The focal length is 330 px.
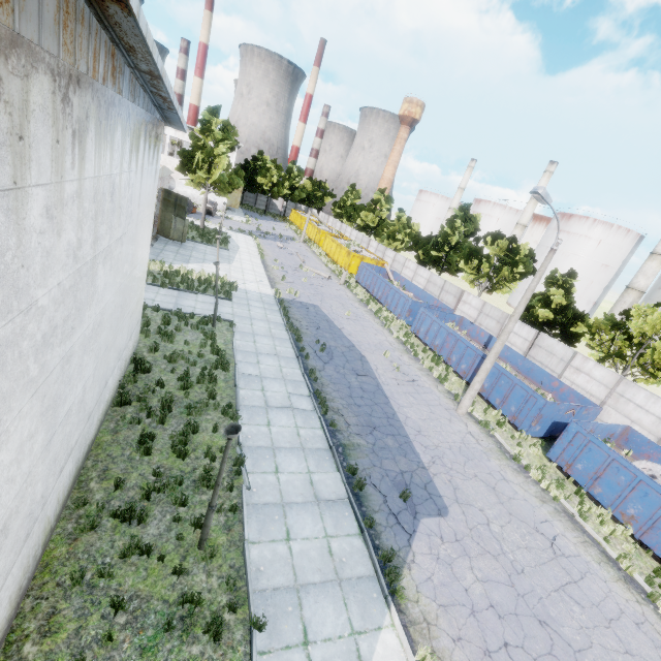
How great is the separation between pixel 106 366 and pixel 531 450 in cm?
1746

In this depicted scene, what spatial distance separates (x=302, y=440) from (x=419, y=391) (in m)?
8.40

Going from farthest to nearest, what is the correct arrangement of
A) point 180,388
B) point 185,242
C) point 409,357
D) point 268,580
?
point 185,242
point 409,357
point 180,388
point 268,580

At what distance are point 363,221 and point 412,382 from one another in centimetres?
4249

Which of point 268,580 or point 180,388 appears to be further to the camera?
point 180,388

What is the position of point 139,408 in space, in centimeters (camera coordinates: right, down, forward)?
(-575, 235, 998)

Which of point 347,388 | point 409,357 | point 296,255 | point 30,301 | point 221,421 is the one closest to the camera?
point 30,301

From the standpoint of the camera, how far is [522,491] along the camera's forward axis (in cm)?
1260

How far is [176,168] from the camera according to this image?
3197cm

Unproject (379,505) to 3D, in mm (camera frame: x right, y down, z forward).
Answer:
(1453, 5185, 9789)

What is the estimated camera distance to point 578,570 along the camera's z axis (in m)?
9.99

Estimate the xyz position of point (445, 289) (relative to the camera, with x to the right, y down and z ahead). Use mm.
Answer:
(11673, -4135, 33500)

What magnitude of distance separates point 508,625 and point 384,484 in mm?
4218

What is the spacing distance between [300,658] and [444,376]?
52.2ft

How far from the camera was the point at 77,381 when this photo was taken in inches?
251

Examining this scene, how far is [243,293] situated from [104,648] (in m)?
18.6

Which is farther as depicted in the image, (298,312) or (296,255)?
(296,255)

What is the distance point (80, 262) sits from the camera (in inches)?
210

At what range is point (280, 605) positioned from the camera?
6.69 metres

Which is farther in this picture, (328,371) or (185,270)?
(185,270)

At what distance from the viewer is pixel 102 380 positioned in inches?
328

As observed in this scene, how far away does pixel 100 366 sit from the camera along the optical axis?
7.88 meters

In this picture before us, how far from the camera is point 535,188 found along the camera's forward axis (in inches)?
481
